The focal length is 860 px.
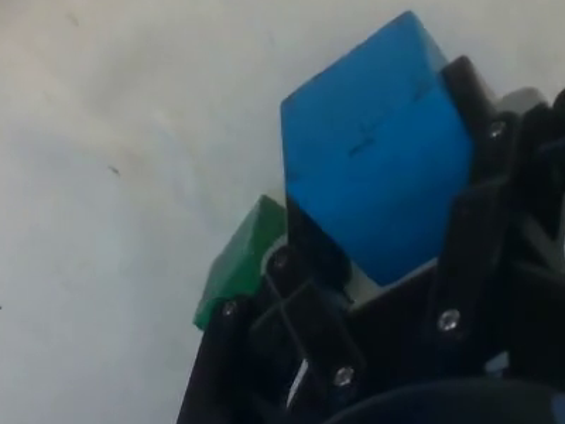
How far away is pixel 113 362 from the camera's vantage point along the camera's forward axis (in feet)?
1.491

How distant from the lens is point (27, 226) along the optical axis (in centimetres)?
41.6

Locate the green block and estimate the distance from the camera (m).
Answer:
[240,260], 0.352 m

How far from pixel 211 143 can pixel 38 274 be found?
0.397 feet

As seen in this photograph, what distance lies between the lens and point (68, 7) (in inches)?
14.11

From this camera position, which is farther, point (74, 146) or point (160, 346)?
point (160, 346)

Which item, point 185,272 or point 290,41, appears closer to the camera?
point 290,41

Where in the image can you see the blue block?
(375, 166)

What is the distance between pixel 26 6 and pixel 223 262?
0.135 metres

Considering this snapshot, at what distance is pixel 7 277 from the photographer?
43.4 centimetres

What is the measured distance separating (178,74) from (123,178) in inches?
2.33

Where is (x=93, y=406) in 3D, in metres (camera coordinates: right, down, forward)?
(-0.105, 0.109, 0.473)

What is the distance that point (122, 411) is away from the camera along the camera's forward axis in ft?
1.550

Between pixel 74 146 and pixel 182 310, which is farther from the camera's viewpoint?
pixel 182 310

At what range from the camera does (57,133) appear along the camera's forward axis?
0.388 meters

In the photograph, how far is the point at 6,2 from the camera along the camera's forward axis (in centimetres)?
36.1

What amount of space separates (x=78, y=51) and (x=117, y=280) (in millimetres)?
117

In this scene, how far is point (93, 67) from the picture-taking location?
37.0 cm

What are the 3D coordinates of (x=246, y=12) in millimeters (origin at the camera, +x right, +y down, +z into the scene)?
(-15, -80, 351)
